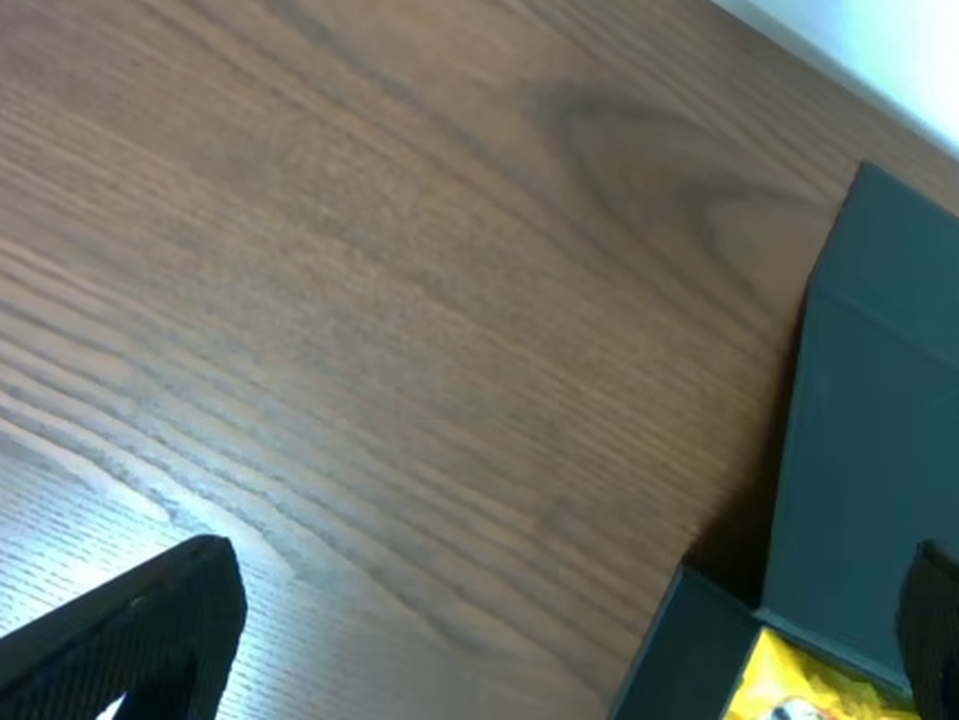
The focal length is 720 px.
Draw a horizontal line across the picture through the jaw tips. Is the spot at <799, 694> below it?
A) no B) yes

B) yes

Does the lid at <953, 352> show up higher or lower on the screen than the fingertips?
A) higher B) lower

A) higher

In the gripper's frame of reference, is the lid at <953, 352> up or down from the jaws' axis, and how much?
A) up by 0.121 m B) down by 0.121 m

B) down by 0.121 m

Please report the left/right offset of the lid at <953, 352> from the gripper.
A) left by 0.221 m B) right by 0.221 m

B) right by 0.221 m

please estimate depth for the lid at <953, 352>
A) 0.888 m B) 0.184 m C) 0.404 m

C) 0.404 m

